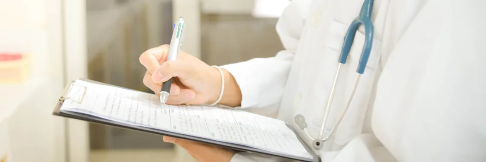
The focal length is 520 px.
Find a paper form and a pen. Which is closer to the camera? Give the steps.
Paper form: at (185, 117), depth: about 57.7 cm
Pen: at (172, 56), depth: about 64.3 cm
Depths: 57.7 < 64.3
Closer to the camera: paper form
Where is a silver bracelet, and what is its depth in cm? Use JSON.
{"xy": [221, 86], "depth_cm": 69.0}
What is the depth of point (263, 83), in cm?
72.3
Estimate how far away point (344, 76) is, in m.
0.604
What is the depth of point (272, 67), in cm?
74.2
